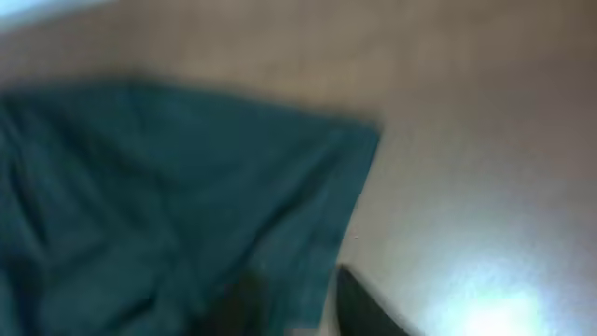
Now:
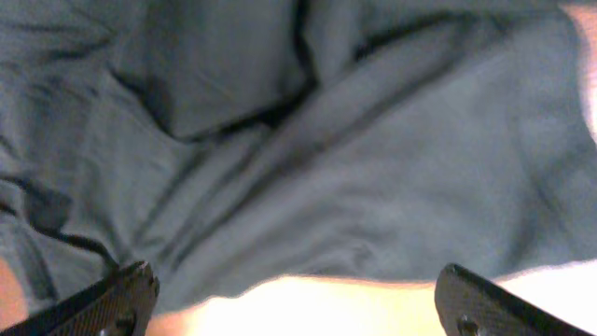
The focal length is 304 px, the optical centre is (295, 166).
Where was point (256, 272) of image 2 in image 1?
out of view
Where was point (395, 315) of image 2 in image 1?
out of view
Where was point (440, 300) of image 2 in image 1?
on the gripper
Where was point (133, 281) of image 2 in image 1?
on the gripper
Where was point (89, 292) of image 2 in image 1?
on the gripper
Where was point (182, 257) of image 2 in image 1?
out of view
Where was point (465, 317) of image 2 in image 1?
on the gripper
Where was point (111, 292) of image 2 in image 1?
on the gripper
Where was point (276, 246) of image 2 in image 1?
out of view
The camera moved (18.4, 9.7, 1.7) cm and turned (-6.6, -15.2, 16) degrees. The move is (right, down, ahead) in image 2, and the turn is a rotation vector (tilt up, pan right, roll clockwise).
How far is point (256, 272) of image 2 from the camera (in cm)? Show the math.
Same point in image 1: out of view, so can't triangulate
Depth by eye: about 26.0 cm
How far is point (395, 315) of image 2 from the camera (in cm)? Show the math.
Same point in image 1: out of view, so can't triangulate
Depth by eye: about 23.2 cm
